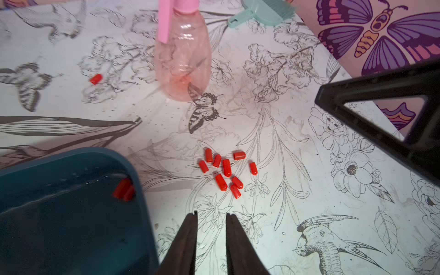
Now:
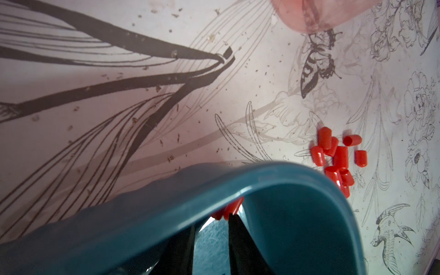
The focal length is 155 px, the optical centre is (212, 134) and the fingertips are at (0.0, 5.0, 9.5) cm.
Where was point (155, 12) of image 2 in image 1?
[104, 111]
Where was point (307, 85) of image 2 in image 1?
[194, 126]
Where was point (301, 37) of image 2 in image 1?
[187, 103]
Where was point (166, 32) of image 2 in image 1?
[107, 117]
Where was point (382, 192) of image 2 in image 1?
[299, 200]
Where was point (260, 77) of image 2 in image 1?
[158, 127]
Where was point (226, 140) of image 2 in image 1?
[134, 160]
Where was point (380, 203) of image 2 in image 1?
[298, 210]
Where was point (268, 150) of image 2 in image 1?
[163, 164]
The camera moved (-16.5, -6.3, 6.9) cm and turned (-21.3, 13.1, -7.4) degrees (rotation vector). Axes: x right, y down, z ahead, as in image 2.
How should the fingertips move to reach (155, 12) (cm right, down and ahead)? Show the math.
Match in image 1: (104, 111)
Lens distortion: small
With the camera's turn undone = (104, 111) rotated by (21.3, -13.1, 7.4) degrees = (21, 5)
Disparity in x = 21 − 155 = -134 px
Pixels from centre = 21 − 212 = -191 px
Depth = (focal length × move right − pixels from centre × move ahead) ÷ disparity = (155 × (-16.5) − (-191) × 6.9) ÷ (-134) = (-2557.5 − (-1317.9)) ÷ (-134) = -1239.6 ÷ (-134) = 9.3 cm
Right of the camera ≈ -3.4 cm
Down from the camera ≈ -6.9 cm
From the fingertips = (right, down, depth) − fingertips = (-3.4, -6.9, 9.3) − (0.0, 5.0, 9.5) = (-3.4, -11.9, -0.2) cm
Between the fingers? no
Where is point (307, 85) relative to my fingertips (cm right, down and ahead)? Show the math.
Match in image 1: (194, 126)
Lens distortion: small
With the camera's turn undone = (194, 126) rotated by (21.3, -13.1, 7.4) degrees = (158, 56)
Disparity in x = 158 − 307 = -149 px
Pixels from centre = 158 − 212 = -54 px
Depth = (focal length × move right − pixels from centre × move ahead) ÷ disparity = (155 × (-16.5) − (-54) × 6.9) ÷ (-149) = (-2557.5 − (-372.6)) ÷ (-149) = -2184.9 ÷ (-149) = 14.7 cm
Right of the camera ≈ 9.1 cm
Down from the camera ≈ -4.5 cm
From the fingertips = (right, down, depth) − fingertips = (9.1, -4.5, 14.7) − (0.0, 5.0, 9.5) = (9.1, -9.5, 5.2) cm
Between the fingers? no
